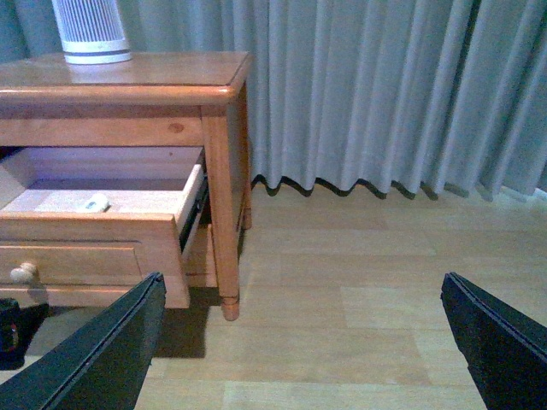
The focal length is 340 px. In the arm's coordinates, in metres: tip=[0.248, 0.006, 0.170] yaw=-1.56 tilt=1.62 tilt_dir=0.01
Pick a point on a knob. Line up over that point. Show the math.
Knob: at (26, 273)
Spot straight below the gripper: below the picture
Gap right in the picture ≈ -0.301 m
Gap up in the picture ≈ 0.234 m
Picture right, in the arm's axes = (cos(yaw), sin(yaw)) = (cos(-1.56), sin(-1.56)) = (0.011, -1.000)
Picture up, in the arm's axes = (-sin(yaw), cos(yaw)) = (1.000, 0.011)
Move = gap right * picture right + gap up * picture up = -0.301 * (0.011, -1.000) + 0.234 * (1.000, 0.011) = (0.231, 0.304) m
Goal = tip + move = (0.248, 0.006) + (0.231, 0.304) = (0.479, 0.310) m
Length of the move = sqrt(0.231^2 + 0.304^2) = 0.382 m
Lined up to begin with (within 0.02 m)? 0.382 >= 0.02, so no
